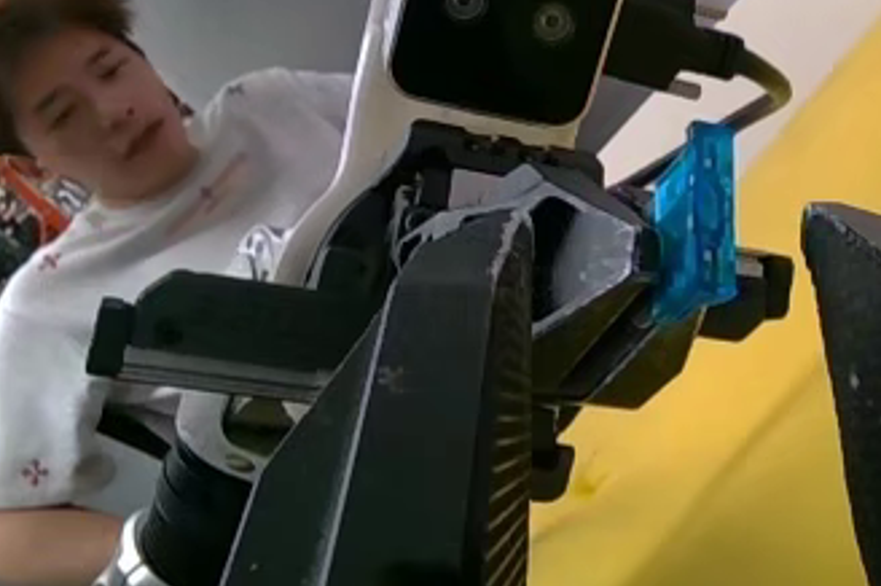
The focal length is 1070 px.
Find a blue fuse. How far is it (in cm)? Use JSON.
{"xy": [697, 189], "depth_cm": 10.4}
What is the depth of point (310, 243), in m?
0.211
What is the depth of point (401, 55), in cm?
20.6
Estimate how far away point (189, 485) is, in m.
0.325
